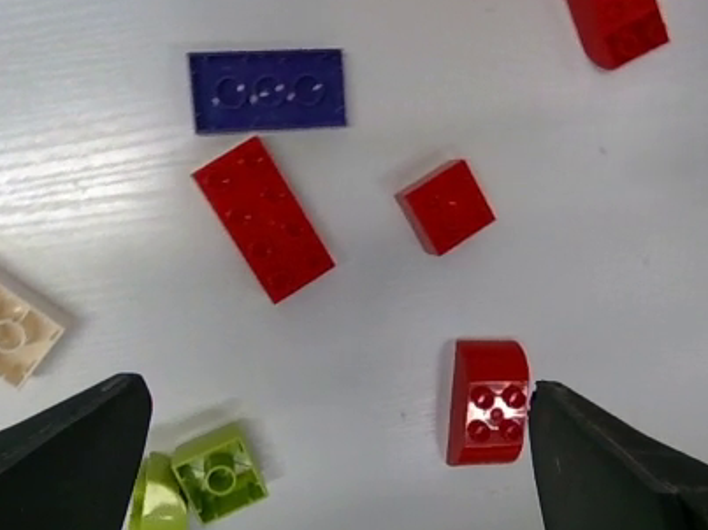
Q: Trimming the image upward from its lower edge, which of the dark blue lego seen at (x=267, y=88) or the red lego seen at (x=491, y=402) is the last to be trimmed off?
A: the dark blue lego
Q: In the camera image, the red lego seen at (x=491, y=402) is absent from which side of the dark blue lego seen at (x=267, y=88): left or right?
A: left
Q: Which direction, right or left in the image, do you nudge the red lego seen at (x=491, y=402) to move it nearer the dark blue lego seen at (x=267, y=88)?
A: left
